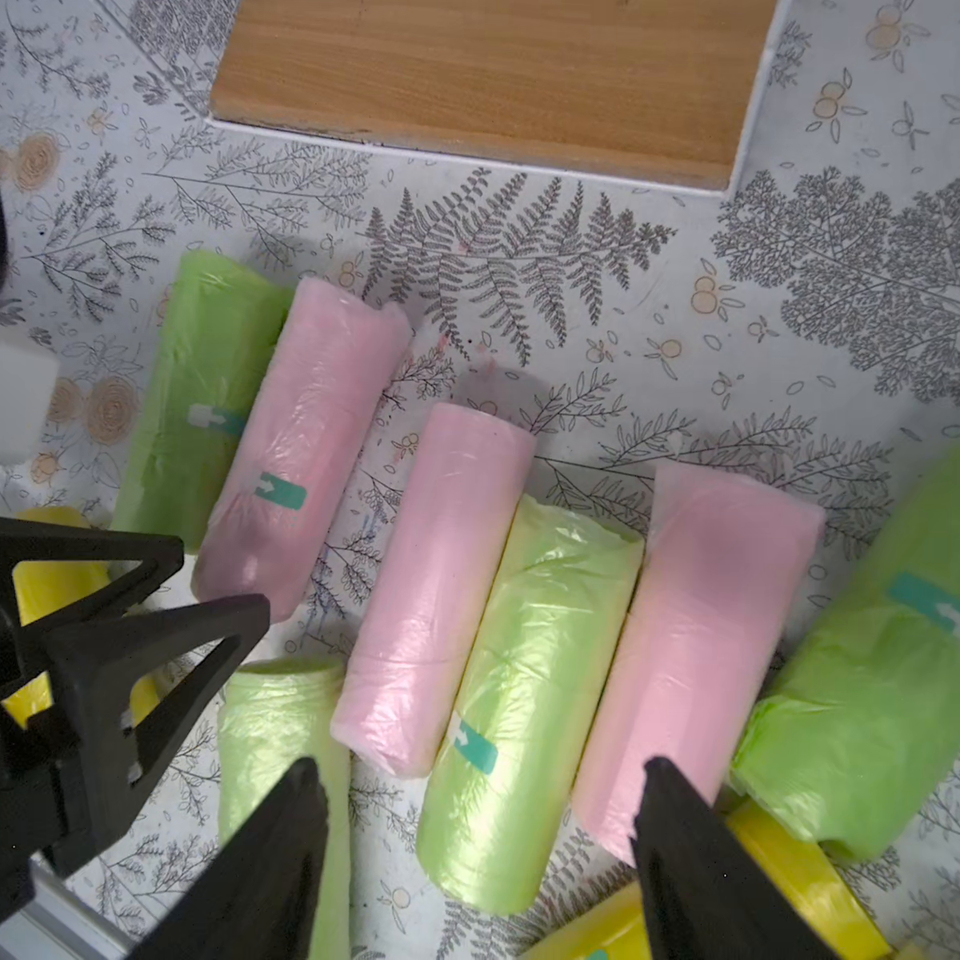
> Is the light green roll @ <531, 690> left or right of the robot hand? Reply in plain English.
For alignment with the light green roll @ <531, 690>, the direction of travel is right.
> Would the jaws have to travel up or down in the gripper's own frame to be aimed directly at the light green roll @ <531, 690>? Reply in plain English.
For pointing at the light green roll @ <531, 690>, the required vertical shift in the gripper's frame is down.
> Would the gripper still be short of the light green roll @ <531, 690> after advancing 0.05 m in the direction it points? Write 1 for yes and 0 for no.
1
